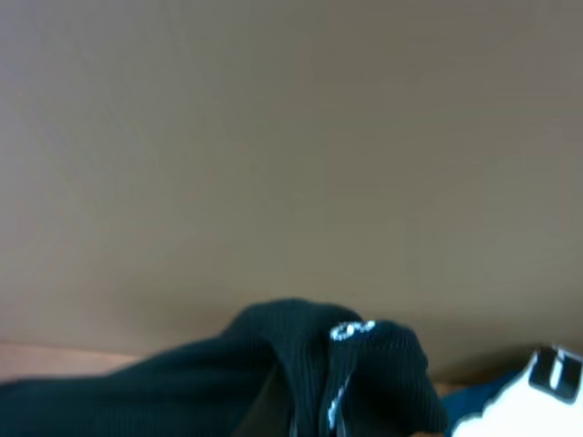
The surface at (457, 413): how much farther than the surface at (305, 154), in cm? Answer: around 7.4 cm
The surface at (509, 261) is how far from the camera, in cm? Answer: around 40.9 cm
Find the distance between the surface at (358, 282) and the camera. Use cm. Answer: around 48.2 cm
